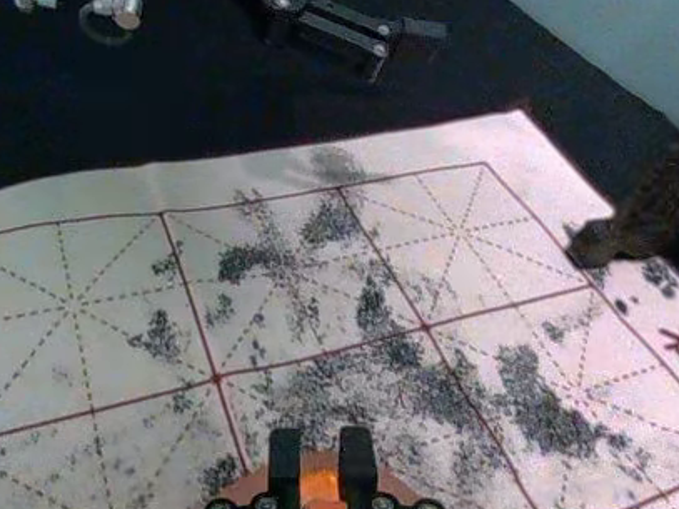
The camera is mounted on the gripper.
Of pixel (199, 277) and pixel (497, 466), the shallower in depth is pixel (497, 466).
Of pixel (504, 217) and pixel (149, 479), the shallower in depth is pixel (149, 479).
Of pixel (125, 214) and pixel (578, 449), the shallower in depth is pixel (578, 449).
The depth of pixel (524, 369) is 294 millimeters.
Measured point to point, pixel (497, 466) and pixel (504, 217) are 149 millimeters apart.
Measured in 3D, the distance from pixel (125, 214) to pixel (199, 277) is 54 millimeters.
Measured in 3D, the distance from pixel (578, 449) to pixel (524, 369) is 39 millimeters.
